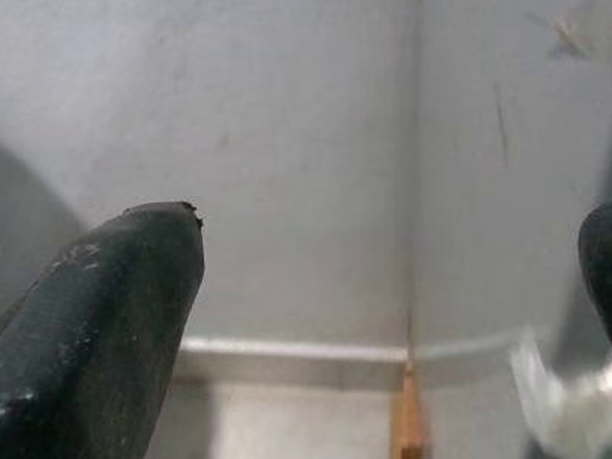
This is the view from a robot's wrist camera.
Operator: Depth estimate for the spot at (171, 41), please.
Robot: about 647 millimeters
Operator: For this image, is the camera closer to the spot at (299, 162) or not, when compared with the spot at (368, 383)? Write 1 for yes and 0 for no.
Robot: 1
Operator: How far are the spot at (171, 41) and the spot at (299, 162) from each other?
Robot: about 194 millimeters
Operator: Need to know the nearer one: the spot at (105, 444) or the spot at (204, 29).
Robot: the spot at (105, 444)
Operator: what is distance of the spot at (402, 351) to the camera
Robot: about 902 millimeters
Operator: I want to know how far the spot at (297, 81) is from the camera.
Robot: about 654 millimeters
Operator: Estimate the true distance between the spot at (402, 351) and the spot at (297, 81).
Robot: about 445 millimeters
